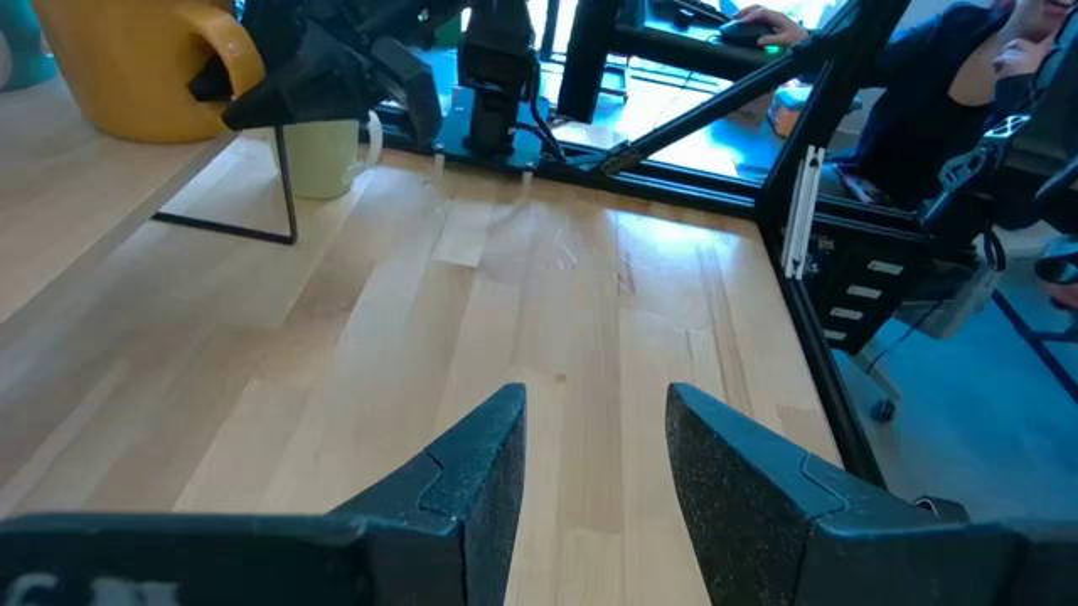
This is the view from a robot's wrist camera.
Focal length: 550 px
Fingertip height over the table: 26.8 centimetres
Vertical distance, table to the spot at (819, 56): 20.7 centimetres
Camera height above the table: 35.5 centimetres
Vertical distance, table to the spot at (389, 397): 0.0 centimetres
